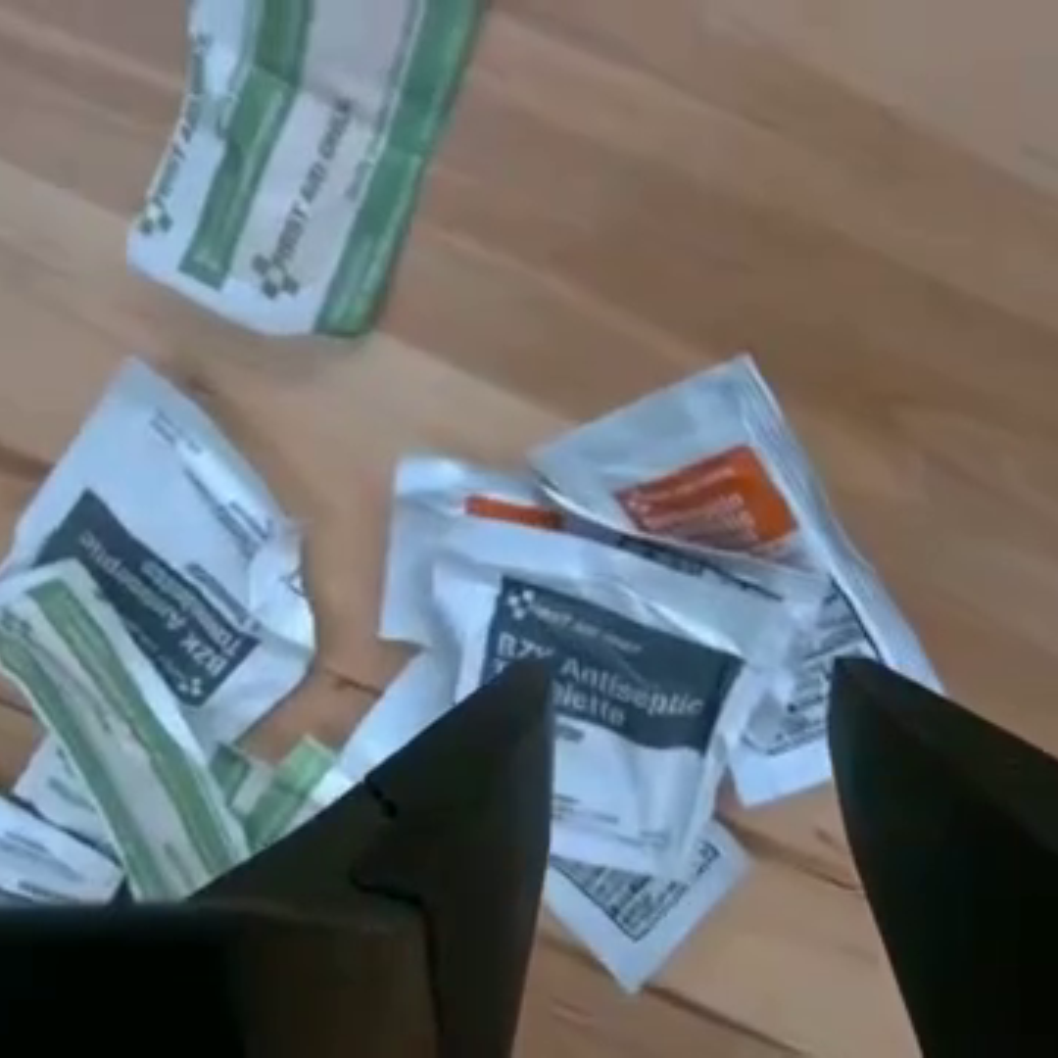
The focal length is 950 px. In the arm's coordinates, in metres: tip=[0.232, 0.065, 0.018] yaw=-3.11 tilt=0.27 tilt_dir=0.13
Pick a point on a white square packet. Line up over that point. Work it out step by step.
White square packet: pixel (665, 645)
Where the gripper would land: (743, 592)
Gap right in the picture ≈ -0.011 m
Gap up in the picture ≈ -0.010 m
Picture right, in the arm's axes = (cos(yaw), sin(yaw)) = (cos(-3.11), sin(-3.11)) = (-1.000, -0.032)
Picture up, in the arm's axes = (-sin(yaw), cos(yaw)) = (0.032, -1.000)
Move = gap right × picture right + gap up × picture up = -0.011 × (-1.000, -0.032) + (-0.010) × (0.032, -1.000) = (0.011, 0.010) m
Target = tip + move = (0.232, 0.065) + (0.011, 0.010) = (0.243, 0.075) m
Length of the move = √(0.011² + 0.010²) = 0.015 m
Already lined up (within 0.02 m)? 0.015 < 0.02, so yes
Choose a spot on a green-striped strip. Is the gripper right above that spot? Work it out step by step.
Green-striped strip: pixel (274, 72)
Where the gripper would land: (743, 592)
Gap right in the picture ≈ -0.064 m
Gap up in the picture ≈ 0.067 m
Picture right, in the arm's axes = (cos(yaw), sin(yaw)) = (cos(-3.11), sin(-3.11)) = (-1.000, -0.032)
Picture up, in the arm's axes = (-sin(yaw), cos(yaw)) = (0.032, -1.000)
Move = gap right × picture right + gap up × picture up = -0.064 × (-1.000, -0.032) + 0.067 × (0.032, -1.000) = (0.066, -0.065) m
Target = tip + move = (0.232, 0.065) + (0.066, -0.065) = (0.298, 0.000) m
Length of the move = √(0.066² + (-0.065)²) = 0.093 m
Lined up (within 0.02 m)? 0.093 ≥ 0.02, so no
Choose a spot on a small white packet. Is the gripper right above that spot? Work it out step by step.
Small white packet: pixel (627, 912)
Where the gripper would land: (743, 592)
Gap right in the picture ≈ -0.016 m
Gap up in the picture ≈ -0.062 m
Picture right, in the arm's axes = (cos(yaw), sin(yaw)) = (cos(-3.11), sin(-3.11)) = (-1.000, -0.032)
Picture up, in the arm's axes = (-sin(yaw), cos(yaw)) = (0.032, -1.000)
Move = gap right × picture right + gap up × picture up = -0.016 × (-1.000, -0.032) + (-0.062) × (0.032, -1.000) = (0.014, 0.063) m
Target = tip + move = (0.232, 0.065) + (0.014, 0.063) = (0.246, 0.128) m
Length of the move = √(0.014² + 0.063²) = 0.065 m
Lined up (within 0.02 m)? 0.065 ≥ 0.02, so no
